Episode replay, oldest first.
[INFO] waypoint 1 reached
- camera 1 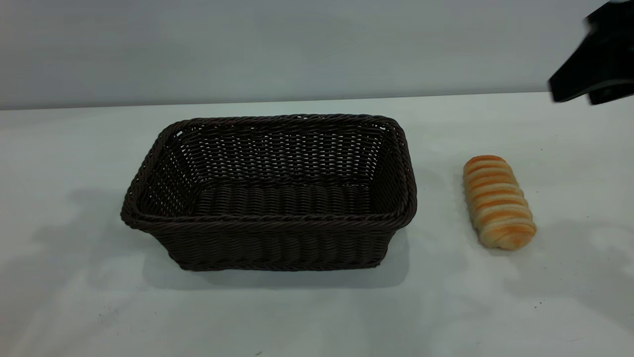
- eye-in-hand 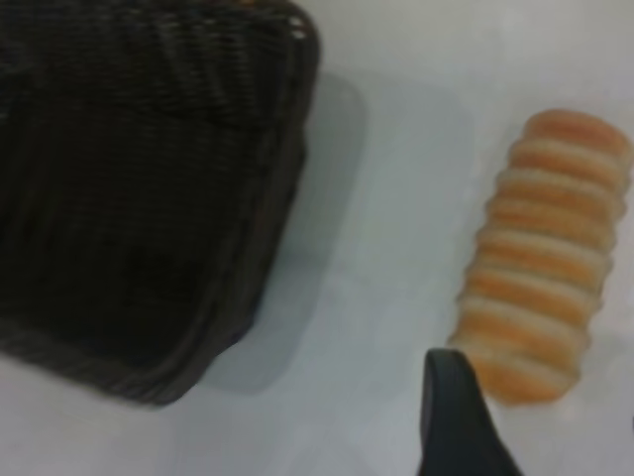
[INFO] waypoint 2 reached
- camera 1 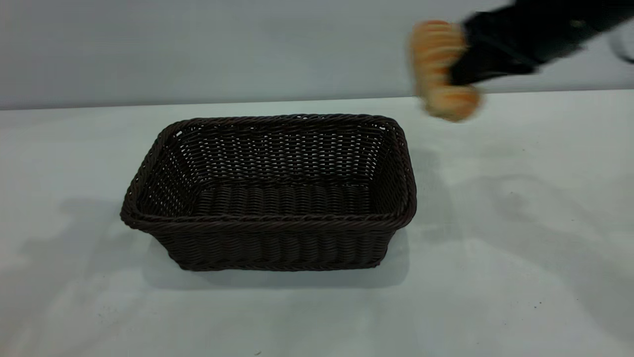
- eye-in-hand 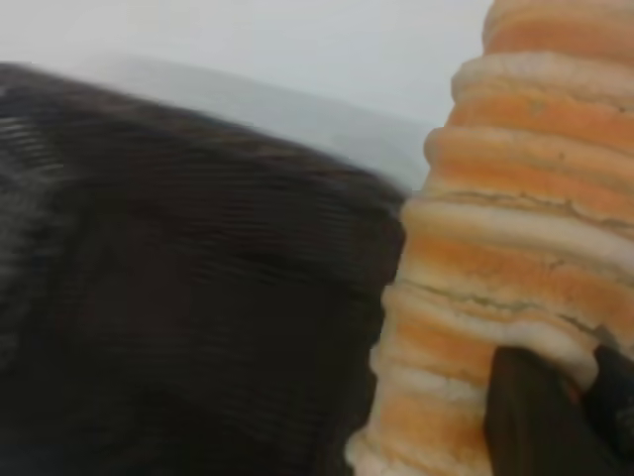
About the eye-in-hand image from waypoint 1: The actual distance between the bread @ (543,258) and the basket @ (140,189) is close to 250 mm.
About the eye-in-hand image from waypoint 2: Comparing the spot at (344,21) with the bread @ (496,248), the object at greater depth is the spot at (344,21).
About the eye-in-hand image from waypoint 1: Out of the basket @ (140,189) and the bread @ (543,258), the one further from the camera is the basket.
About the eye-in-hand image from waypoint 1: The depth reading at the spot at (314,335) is 347 mm.
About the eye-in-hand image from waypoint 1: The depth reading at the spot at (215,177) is 381 mm.
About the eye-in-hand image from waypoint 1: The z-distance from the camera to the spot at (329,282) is 354 mm.
